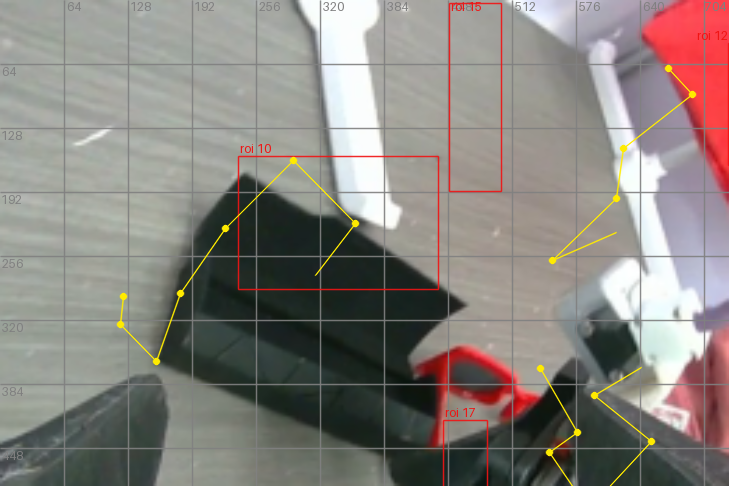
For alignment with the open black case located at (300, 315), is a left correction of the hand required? yes
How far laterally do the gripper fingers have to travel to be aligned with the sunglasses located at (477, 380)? 0.07m right
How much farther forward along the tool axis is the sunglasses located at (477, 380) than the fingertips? 0.18m
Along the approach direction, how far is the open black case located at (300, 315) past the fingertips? 0.17m
